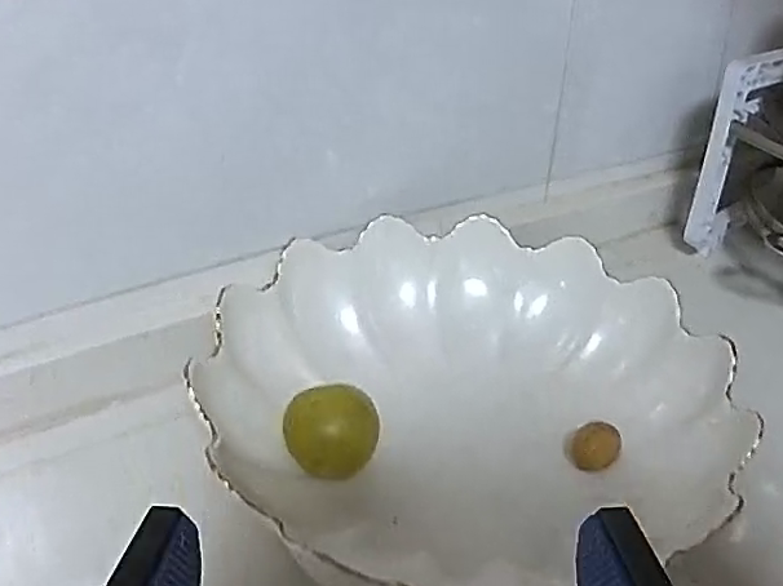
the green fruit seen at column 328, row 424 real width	4.8 cm
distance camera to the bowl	49.2 cm
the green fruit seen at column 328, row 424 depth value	38.4 cm
